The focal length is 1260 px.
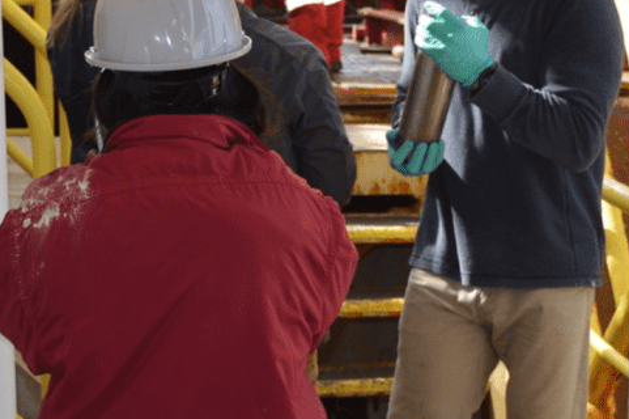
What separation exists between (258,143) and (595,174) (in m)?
1.41

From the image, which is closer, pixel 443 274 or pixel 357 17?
pixel 443 274

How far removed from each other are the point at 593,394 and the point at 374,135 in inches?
60.5

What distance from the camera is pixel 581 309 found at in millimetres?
2971

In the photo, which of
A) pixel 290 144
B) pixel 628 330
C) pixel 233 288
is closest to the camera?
pixel 233 288

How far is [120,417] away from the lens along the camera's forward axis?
1.62 m

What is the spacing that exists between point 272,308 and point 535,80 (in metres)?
1.52

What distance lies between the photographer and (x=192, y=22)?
188 centimetres

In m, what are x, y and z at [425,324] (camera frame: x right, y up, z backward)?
(0.27, -0.28, -3.12)

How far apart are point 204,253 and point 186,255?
24 mm

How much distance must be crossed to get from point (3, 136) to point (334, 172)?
78 centimetres

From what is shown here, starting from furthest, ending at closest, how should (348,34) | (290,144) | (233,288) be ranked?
(348,34), (290,144), (233,288)

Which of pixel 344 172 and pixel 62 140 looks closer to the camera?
pixel 344 172

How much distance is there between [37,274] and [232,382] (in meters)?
0.29

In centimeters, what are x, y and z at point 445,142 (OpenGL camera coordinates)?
(32, 16, -307)

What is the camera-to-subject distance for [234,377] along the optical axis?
1.62m

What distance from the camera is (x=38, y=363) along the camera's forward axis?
1696 millimetres

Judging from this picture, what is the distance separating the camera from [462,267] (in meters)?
3.01

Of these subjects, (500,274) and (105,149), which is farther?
(500,274)

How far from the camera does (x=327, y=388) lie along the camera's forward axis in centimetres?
416

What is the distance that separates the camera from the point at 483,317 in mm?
3047

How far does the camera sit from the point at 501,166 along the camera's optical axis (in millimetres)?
2967

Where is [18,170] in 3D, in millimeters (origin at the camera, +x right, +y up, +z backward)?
(-1301, 170, -5493)
